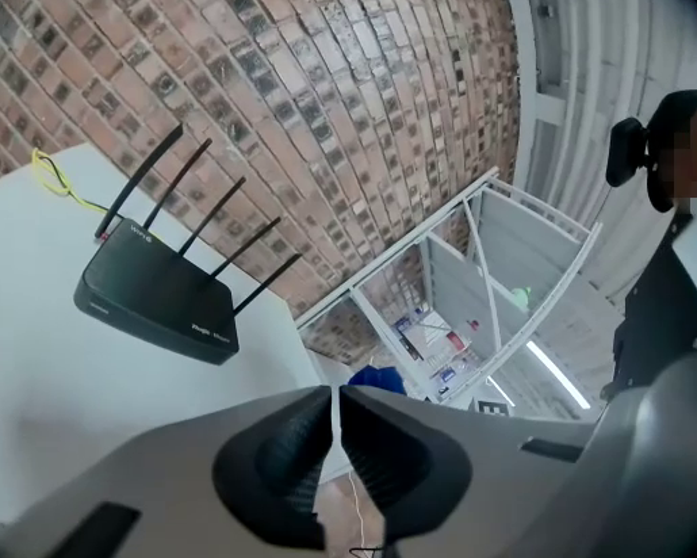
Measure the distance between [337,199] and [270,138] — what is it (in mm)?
285

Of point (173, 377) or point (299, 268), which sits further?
point (299, 268)

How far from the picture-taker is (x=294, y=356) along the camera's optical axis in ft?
1.848

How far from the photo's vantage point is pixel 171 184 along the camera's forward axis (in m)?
0.252

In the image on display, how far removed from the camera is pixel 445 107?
60.6cm

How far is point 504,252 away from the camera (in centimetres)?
109.2

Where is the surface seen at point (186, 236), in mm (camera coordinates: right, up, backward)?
(-420, 113, -438)

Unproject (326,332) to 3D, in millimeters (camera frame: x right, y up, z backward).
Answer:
(-123, -307, -1141)

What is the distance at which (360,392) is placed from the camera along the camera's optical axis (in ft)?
0.308

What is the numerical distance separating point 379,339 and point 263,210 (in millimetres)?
1345

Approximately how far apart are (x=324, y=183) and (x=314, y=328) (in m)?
0.731

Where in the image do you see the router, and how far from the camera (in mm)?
(156, 297), 211 mm

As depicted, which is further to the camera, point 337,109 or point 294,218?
point 294,218

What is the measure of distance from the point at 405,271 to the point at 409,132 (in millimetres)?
718

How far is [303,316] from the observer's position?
873 millimetres

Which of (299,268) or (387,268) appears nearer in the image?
(299,268)

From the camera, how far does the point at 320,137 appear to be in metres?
0.500

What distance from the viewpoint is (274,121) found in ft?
1.371
